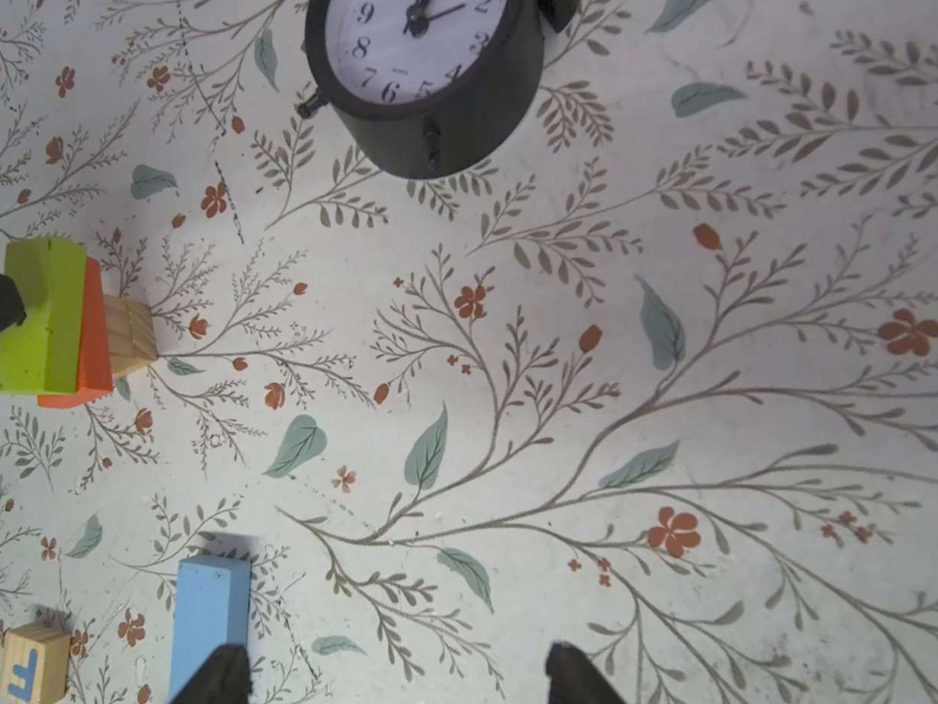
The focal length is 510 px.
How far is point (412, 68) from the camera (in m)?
0.19
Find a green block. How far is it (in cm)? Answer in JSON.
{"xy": [36, 358], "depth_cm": 20.4}
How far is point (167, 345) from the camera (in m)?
0.26
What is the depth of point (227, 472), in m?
0.24
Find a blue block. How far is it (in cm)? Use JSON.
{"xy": [214, 583], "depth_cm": 21.8}
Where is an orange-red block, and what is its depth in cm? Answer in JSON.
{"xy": [92, 384], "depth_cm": 21.9}
